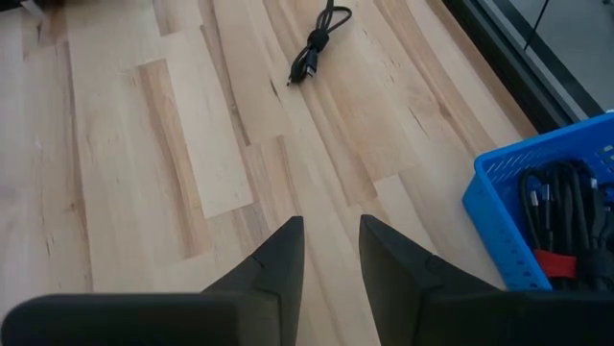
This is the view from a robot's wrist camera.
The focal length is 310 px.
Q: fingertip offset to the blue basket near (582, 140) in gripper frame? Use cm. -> right 18.4, up 0.2 and forward 11.4
